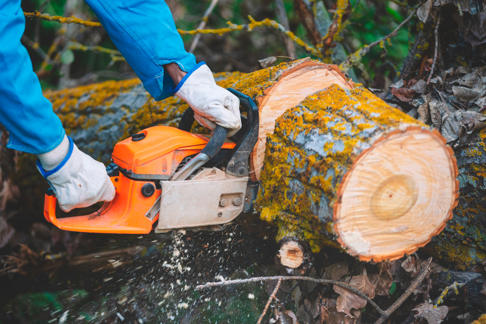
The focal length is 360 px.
[INFO] direct distance the chainsaw air filter cover near (157, 152)–the chainsaw near (173, 179) (meters): 0.062
[INFO] depth to the chainsaw air filter cover (meters): 0.690
[INFO] measured depth of the chainsaw (meters): 0.706
[INFO] depth order the white work glove near (75, 176) vs the spot at pixel (451, 103) - farther: spot at pixel (451, 103)
